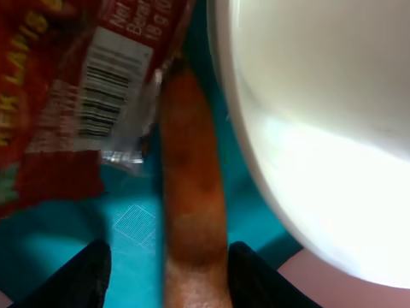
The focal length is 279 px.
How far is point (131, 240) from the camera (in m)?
0.10
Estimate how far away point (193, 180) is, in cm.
7.3
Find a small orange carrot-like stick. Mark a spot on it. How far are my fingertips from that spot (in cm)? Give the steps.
Where the fingertips would meet: pixel (167, 253), depth ≈ 9.5 cm
Small orange carrot-like stick: pixel (190, 172), depth ≈ 7.3 cm
Forward = object depth − fingertip depth = 7.3 − 9.5 = -2.2 cm
Right of the fingertips ≈ 0.6 cm
Down from the fingertips ≈ -2.9 cm
Straight-line distance = √(forward² + right² + down²) = √((-2.2)² + 0.6² + (-2.9)²) = 3.7 cm
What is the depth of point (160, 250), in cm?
10.4
